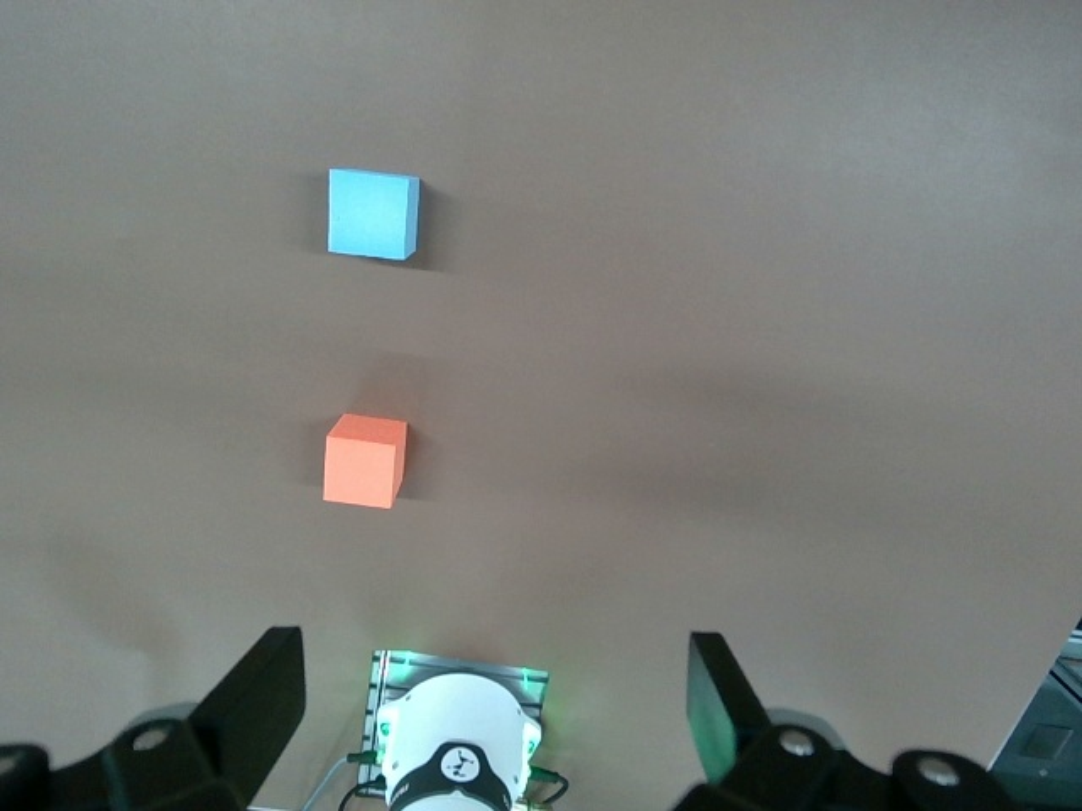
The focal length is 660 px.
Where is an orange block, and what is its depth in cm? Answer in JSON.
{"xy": [366, 446], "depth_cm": 56.7}
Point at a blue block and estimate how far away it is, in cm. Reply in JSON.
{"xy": [374, 203], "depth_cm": 49.5}
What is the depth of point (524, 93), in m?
0.53
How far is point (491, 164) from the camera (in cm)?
54.5
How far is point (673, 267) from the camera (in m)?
0.58
